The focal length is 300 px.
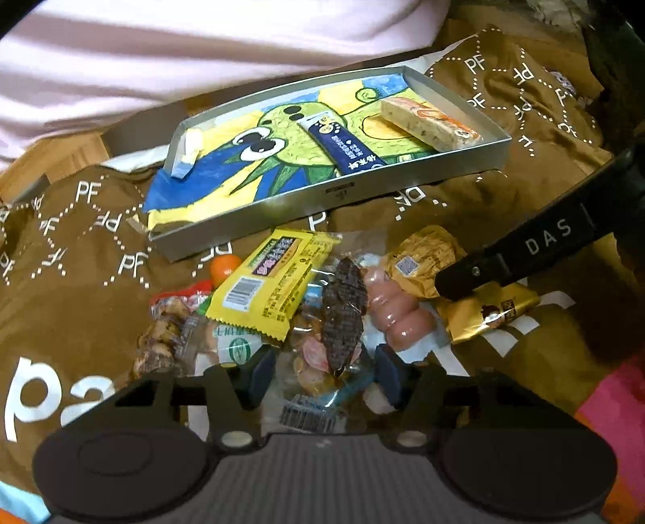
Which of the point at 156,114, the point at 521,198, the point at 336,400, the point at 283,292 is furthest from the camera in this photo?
the point at 156,114

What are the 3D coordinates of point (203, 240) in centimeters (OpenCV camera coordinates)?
(-10.4, -3.4, 23.9)

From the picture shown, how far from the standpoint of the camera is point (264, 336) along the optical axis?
0.161 m

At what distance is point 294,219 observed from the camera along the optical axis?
253mm

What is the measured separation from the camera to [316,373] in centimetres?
15.1

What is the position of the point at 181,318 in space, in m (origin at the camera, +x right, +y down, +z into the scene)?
(-0.101, 0.027, 0.192)

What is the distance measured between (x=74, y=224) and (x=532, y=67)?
620 millimetres

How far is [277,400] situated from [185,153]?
1.118 ft

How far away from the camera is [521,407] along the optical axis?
0.062m

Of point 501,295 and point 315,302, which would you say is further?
point 315,302

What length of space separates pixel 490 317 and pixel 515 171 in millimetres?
199

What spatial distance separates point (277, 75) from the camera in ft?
1.190

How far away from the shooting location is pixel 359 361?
156 mm

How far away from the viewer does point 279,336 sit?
15.5 cm

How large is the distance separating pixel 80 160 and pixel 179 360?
0.397 m

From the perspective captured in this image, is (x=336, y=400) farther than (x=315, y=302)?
No

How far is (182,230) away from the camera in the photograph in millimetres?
222

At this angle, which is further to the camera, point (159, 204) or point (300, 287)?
point (159, 204)

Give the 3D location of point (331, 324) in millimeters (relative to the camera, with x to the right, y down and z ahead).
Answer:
(4, 25, 167)

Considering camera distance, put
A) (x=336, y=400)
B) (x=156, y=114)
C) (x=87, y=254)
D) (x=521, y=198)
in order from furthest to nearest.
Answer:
1. (x=156, y=114)
2. (x=87, y=254)
3. (x=521, y=198)
4. (x=336, y=400)

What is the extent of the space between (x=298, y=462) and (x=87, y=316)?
0.240 metres

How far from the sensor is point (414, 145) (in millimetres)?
284

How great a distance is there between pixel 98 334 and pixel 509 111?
1.695ft
